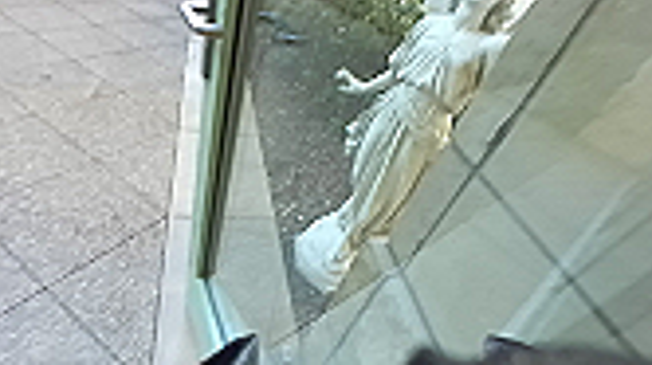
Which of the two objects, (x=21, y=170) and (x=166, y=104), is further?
(x=166, y=104)

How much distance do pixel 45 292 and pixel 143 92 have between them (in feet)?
4.464

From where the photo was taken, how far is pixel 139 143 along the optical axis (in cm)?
183.9

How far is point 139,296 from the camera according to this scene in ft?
4.185

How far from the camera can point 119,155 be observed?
1.743 m

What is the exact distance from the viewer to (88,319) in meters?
1.183

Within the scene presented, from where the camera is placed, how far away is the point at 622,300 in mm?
236

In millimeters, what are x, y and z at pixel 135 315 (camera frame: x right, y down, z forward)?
(-662, 465, 1225)

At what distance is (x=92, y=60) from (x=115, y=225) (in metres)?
1.437

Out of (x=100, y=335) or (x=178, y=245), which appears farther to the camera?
(x=178, y=245)

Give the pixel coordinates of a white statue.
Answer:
(410,143)

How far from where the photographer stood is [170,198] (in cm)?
162.7

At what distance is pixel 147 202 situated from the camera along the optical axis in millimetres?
1578

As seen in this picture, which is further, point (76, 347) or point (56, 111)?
point (56, 111)

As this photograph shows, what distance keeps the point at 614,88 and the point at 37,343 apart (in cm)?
151.9

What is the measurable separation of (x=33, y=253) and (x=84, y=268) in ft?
0.624

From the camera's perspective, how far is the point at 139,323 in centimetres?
121.0

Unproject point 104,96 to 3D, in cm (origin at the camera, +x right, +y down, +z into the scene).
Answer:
(-129.7, -50.6, 205.2)
